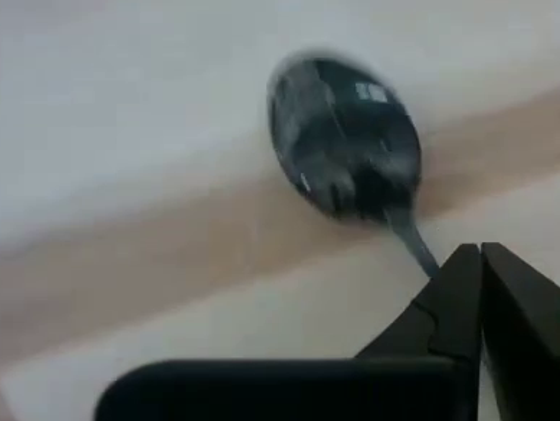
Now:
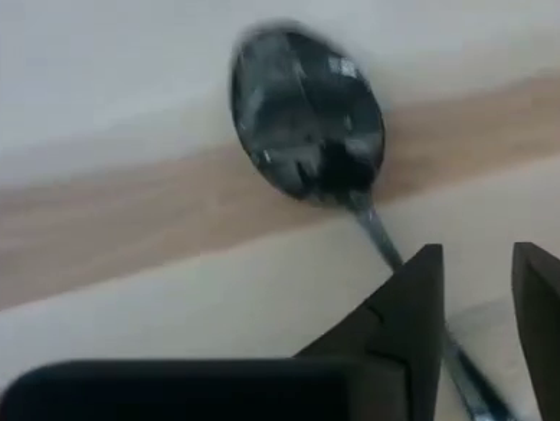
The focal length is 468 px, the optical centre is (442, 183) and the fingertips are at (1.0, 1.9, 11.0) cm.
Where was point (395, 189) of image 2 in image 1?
[437, 205]
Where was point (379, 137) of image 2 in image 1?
[415, 156]
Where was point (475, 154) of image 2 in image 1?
[512, 167]
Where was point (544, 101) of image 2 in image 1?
out of view
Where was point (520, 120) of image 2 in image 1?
[551, 131]
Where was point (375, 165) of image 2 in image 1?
[412, 182]
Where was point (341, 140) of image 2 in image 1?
[376, 161]
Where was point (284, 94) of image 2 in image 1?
[316, 122]
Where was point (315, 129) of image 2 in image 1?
[349, 153]
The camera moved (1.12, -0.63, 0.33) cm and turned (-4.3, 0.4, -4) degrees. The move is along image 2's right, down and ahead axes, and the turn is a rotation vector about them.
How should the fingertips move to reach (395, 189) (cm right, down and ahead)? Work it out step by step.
Same point in image 1: (437, 205)
Lens distortion: small
With the camera's turn undone = (437, 205) rotated by (4.3, -0.4, 4) degrees = (433, 169)
Parallax in x = 433 − 395 = 38 px
Pixels from centre = 433 − 442 = -9 px
Depth = (focal length × move right − pixels from centre × move ahead) ÷ parallax = (468 × 1.12 − (-9) × 0.33) ÷ 38 = (524.16 − (-2.97)) ÷ 38 = 527.13 ÷ 38 = 13.9 cm
Right of the camera = (x − centre x) × depth ÷ focal length = (395 − 442) × 13.9 ÷ 468 = -1.4 cm
Down from the camera = (y − centre y) × depth ÷ focal length = (189 − 183) × 13.9 ÷ 468 = 0.2 cm
From the fingertips = (right, down, depth) − fingertips = (-1.4, 0.2, 13.9) − (1.0, 1.9, 11.0) = (-2.4, -1.7, 2.9) cm
If I closed now, would that point be between the fingertips? no
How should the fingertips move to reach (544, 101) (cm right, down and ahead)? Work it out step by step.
Same point in image 1: out of view, so can't triangulate
Depth by eye ≈ 15.4 cm
Right of the camera = (x − centre x) × depth ÷ focal length = (544 − 442) × 15.4 ÷ 468 = 3.4 cm
Down from the camera = (y − centre y) × depth ÷ focal length = (101 − 183) × 15.4 ÷ 468 = -2.7 cm
From the fingertips = (right, down, depth) − fingertips = (3.4, -2.7, 15.4) − (1.0, 1.9, 11.0) = (2.4, -4.6, 4.4) cm
If I closed now, would that point be between the fingertips? no
